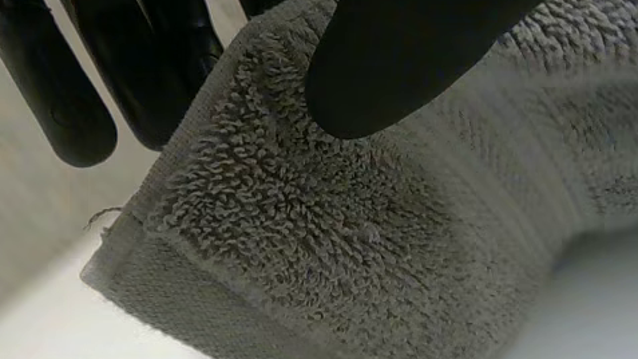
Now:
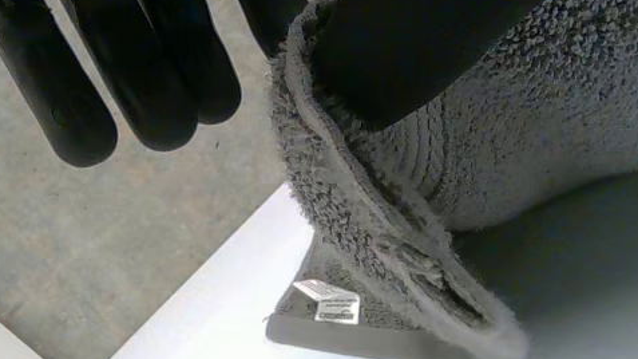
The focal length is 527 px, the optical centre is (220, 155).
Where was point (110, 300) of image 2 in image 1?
out of view
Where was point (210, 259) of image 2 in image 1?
[71, 251]
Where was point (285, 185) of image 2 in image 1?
hidden
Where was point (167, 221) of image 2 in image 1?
[27, 208]
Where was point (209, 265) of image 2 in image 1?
[68, 260]
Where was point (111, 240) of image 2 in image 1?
out of view
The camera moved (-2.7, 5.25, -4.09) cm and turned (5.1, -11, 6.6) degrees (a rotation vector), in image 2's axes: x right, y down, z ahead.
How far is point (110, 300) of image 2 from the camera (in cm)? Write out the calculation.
Same point in image 1: out of view, so can't triangulate
Estimated depth ≈ 69.4 cm
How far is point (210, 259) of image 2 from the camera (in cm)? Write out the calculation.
Same point in image 1: (71, 251)
Lens distortion: small
With the camera's turn undone = (71, 251) rotated by (-5.1, 11, -6.6) degrees = (188, 307)
Parallax in y = 307 − 259 = 48 px
Pixels from centre = 307 − 155 = 152 px
Depth = (focal length × move down − pixels from centre × move ahead) / parallax = (527 × 5.25 − 152 × (-4.09)) / 48 = (2766.75 − (-621.68)) / 48 = 3388.43 / 48 = 70.6 cm
